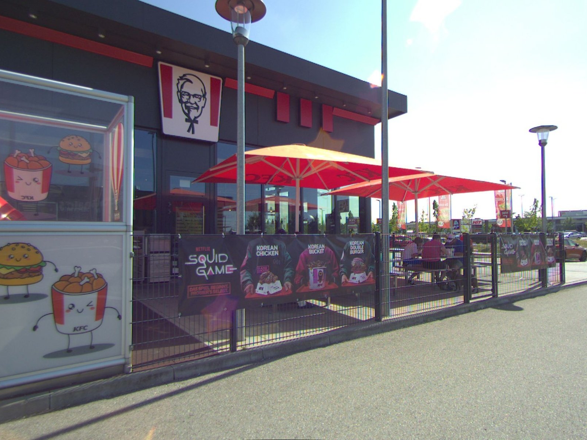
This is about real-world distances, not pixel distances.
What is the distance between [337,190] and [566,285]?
21.3ft

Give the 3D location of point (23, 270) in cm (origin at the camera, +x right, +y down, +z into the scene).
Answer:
(-225, 40, 297)

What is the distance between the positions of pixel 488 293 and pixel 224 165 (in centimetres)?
632

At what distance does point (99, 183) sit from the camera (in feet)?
14.3

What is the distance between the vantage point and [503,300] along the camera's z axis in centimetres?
725

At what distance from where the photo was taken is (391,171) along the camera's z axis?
7.88 metres

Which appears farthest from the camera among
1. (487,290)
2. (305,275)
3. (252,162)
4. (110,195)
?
(252,162)

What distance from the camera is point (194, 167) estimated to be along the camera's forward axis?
426 inches

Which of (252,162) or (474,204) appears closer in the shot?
(252,162)

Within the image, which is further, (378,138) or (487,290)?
(487,290)

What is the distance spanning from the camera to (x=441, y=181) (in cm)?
1129

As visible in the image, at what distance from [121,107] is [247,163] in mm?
5289

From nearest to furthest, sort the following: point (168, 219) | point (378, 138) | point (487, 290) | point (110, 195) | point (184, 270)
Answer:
point (184, 270), point (110, 195), point (378, 138), point (487, 290), point (168, 219)

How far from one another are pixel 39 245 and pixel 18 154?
1.46 metres

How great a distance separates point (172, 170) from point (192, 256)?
24.1ft

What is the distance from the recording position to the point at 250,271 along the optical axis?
410 cm

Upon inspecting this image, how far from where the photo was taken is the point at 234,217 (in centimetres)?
435

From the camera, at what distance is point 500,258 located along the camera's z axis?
7.78 metres

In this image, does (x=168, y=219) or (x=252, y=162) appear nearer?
(x=252, y=162)

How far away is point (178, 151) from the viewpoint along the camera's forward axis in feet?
34.6

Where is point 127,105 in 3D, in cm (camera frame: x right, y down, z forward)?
(-157, -103, 337)

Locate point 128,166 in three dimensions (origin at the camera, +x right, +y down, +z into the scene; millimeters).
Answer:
(-1577, -494, 3427)

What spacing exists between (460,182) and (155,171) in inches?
354
